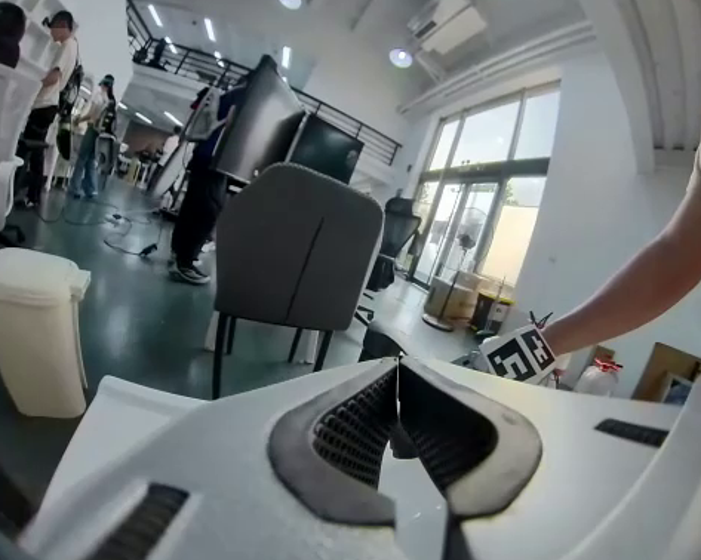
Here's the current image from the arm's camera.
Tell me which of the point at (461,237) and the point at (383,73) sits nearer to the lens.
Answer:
point at (461,237)
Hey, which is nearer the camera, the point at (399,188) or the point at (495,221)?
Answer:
point at (495,221)
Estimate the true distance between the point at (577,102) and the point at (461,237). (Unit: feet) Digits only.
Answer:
8.3
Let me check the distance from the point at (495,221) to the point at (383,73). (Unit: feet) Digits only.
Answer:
17.0
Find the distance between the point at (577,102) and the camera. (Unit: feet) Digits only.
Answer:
4.7
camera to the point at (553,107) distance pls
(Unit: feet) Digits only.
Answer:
6.4
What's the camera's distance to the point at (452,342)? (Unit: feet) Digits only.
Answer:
6.6
